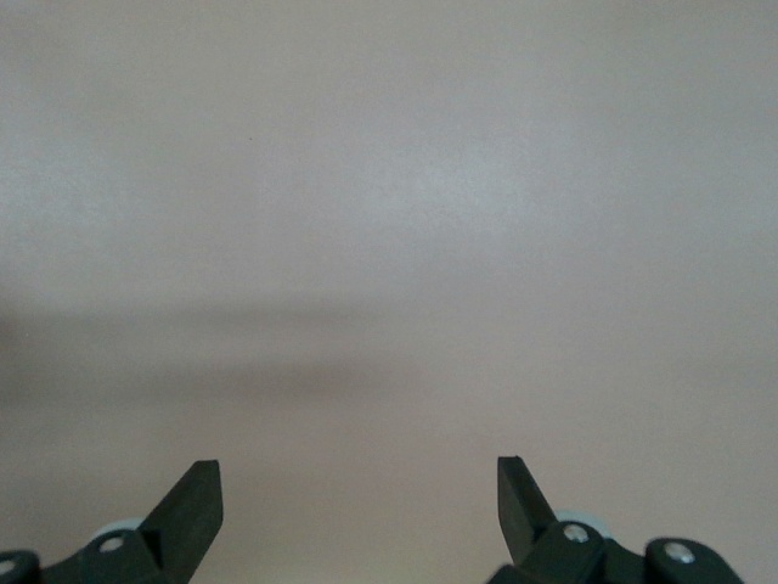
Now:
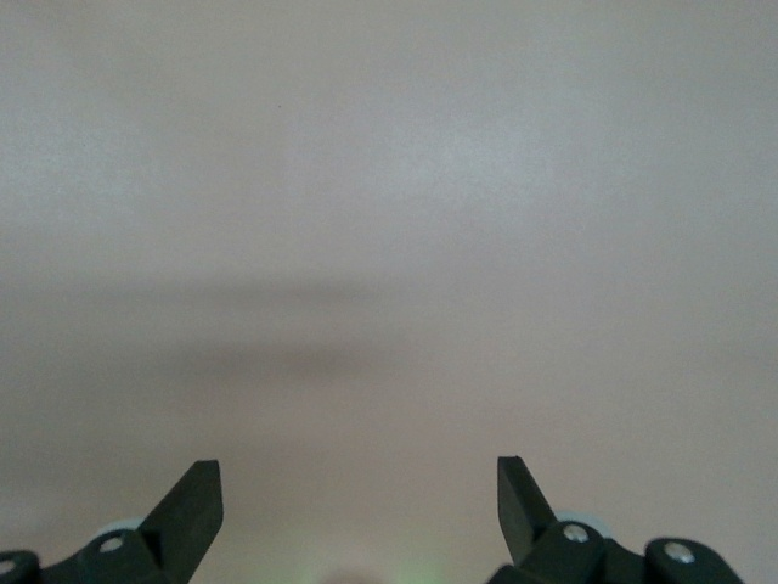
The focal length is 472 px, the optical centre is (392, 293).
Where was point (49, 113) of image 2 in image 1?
[13, 146]
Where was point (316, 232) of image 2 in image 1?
[288, 264]
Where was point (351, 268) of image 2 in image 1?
[325, 299]
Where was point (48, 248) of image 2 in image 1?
[10, 283]
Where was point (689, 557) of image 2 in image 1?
on the gripper
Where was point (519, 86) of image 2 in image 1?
[488, 118]
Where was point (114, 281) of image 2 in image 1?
[80, 316]
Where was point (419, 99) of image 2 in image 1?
[390, 130]
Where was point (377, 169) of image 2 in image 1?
[349, 200]
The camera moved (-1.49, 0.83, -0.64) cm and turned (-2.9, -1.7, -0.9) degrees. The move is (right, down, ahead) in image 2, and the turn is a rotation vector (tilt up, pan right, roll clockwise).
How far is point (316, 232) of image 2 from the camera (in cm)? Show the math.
Match in image 1: (288, 264)
Lens distortion: small
Without the rotation = (288, 264) rotated by (2.9, 1.7, 0.9) degrees = (303, 239)
Shift in x = 303 - 316 = -13 px
Pixels from centre = 303 - 392 = -89 px
Depth = (focal length * move right - pixels from centre * move ahead) / shift = (472 * (-1.49) - (-89) * (-0.64)) / (-13) = (-703.28 - 56.96) / (-13) = -760.24 / (-13) = 58.5 cm
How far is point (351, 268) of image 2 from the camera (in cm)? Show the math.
Match in image 1: (325, 299)
Lens distortion: small
Without the rotation = (325, 299) rotated by (2.9, 1.7, 0.9) degrees = (339, 274)
Shift in x = 339 - 351 = -12 px
Pixels from centre = 339 - 392 = -53 px
Depth = (focal length * move right - pixels from centre * move ahead) / shift = (472 * (-1.49) - (-53) * (-0.64)) / (-12) = (-703.28 - 33.92) / (-12) = -737.2 / (-12) = 61.4 cm
